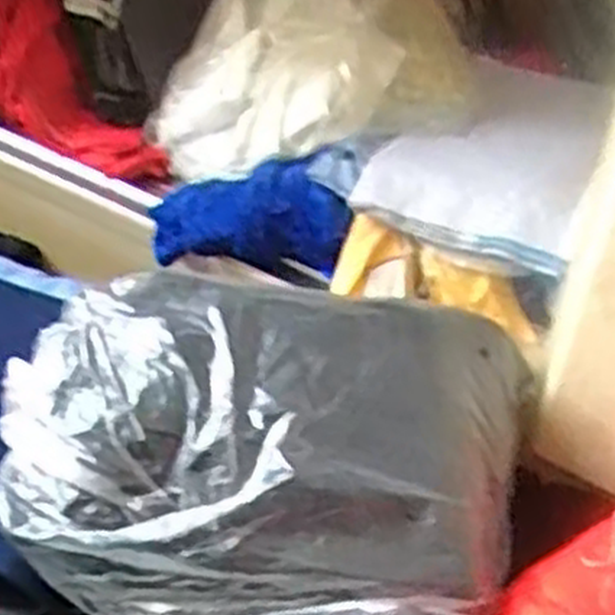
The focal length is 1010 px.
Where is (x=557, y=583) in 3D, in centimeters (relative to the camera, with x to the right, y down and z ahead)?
(12.2, 13.5, 48.3)

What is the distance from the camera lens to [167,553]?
492mm

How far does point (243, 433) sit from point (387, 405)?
0.079 metres

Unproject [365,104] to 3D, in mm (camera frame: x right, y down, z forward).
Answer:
(40, -139, 707)

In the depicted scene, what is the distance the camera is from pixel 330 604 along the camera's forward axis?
0.482m

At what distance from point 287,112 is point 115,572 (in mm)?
336

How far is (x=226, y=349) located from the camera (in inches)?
21.21

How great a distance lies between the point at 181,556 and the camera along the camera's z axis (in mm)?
491

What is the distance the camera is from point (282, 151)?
2.270 ft

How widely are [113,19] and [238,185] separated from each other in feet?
0.590

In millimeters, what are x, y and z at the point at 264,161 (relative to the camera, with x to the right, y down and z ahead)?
(-29, -99, 699)

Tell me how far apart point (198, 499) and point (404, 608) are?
0.371 ft

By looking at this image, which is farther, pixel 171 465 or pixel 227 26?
pixel 227 26

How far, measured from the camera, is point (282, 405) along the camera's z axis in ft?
1.692

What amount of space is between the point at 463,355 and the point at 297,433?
11.6 cm

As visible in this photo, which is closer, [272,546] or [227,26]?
[272,546]

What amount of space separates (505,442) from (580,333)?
7.5 centimetres

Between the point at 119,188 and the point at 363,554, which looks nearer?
the point at 363,554

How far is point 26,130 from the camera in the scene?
2.494 ft

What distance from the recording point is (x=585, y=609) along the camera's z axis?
0.462m

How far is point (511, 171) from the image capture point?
2.041 ft
